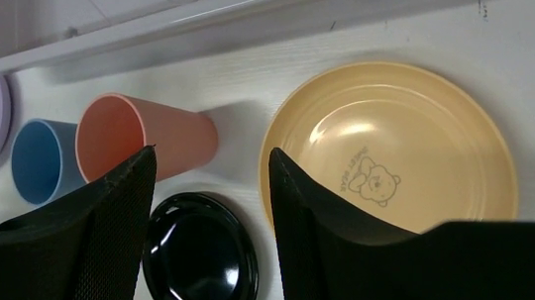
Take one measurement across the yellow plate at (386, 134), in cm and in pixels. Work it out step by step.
Physical size: about 18.9 cm
Edge pixels: (263, 141), (508, 151)
Size in the image = sqrt((508 - 263)^2 + (151 - 141)^2) = 245 px
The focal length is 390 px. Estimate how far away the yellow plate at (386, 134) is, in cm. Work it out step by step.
Depth = focal length * physical size / size in the image = 390 * 18.9 / 245 = 30.1 cm
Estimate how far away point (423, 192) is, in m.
0.31
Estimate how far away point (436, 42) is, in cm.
31.7
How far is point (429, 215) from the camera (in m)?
0.31
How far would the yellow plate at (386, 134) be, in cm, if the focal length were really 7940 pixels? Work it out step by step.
Depth = focal length * physical size / size in the image = 7940 * 18.9 / 245 = 612.5 cm
